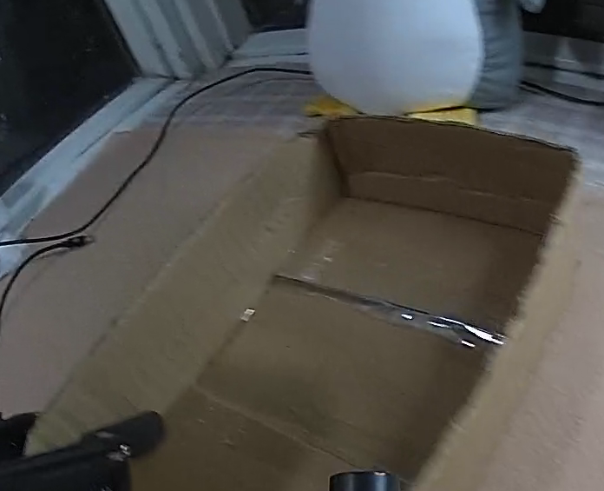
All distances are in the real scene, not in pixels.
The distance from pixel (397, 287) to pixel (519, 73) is 231 mm.
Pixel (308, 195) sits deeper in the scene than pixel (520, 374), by 135 mm.
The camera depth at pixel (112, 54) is 650 mm.
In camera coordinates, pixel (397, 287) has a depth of 282 mm.
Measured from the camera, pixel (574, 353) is 226 mm away.
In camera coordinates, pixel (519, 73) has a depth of 392 mm.
